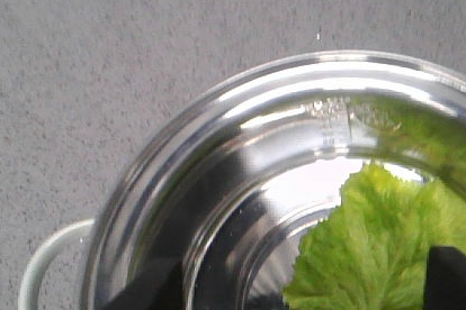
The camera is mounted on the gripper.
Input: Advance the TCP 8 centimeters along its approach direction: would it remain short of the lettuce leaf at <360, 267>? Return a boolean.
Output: True
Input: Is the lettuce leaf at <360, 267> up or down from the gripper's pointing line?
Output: Move the gripper down.
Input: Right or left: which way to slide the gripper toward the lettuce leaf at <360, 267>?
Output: Right, no doubt.
